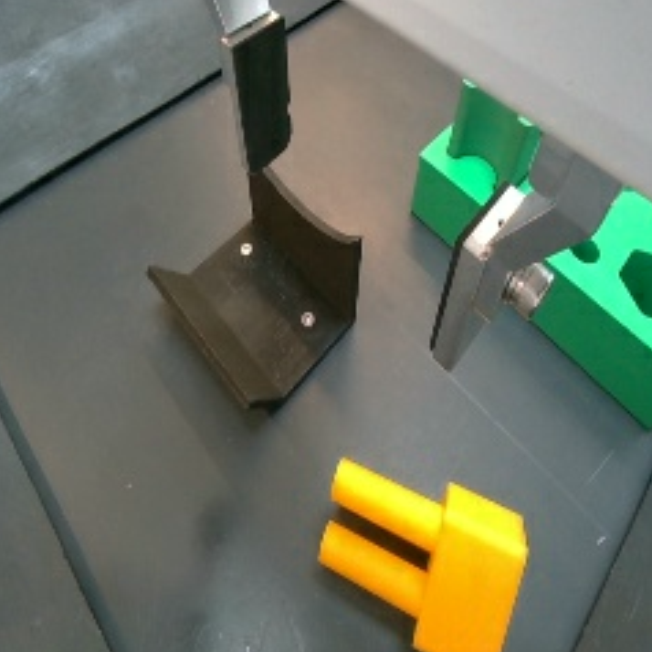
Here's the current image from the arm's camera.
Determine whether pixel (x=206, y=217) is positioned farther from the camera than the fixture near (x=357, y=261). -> yes
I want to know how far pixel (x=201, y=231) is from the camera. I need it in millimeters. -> 383 millimeters
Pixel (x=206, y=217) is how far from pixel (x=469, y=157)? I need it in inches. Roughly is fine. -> 9 inches
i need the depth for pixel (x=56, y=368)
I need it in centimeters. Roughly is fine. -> 32 centimeters
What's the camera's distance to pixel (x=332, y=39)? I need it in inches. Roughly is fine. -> 21 inches
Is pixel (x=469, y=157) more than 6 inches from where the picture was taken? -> yes
